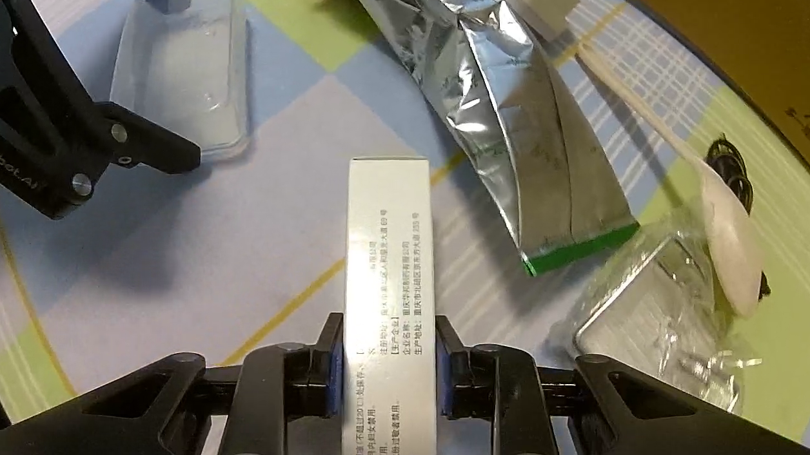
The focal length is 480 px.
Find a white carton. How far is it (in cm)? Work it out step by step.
Location: (389, 421)
Opposite edges: (345, 308), (434, 309)
Apparent span = sqrt((434 - 345)**2 + (309 - 308)**2) = 89 px
True span ~ 2.1 cm
Distance = focal length * true span / apparent span = 480 * 2.1 / 89 = 11.3 cm
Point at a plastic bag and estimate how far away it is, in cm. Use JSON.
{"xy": [644, 310], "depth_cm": 16.6}
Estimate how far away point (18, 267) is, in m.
0.17
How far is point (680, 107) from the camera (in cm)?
21.6
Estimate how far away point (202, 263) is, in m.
0.18
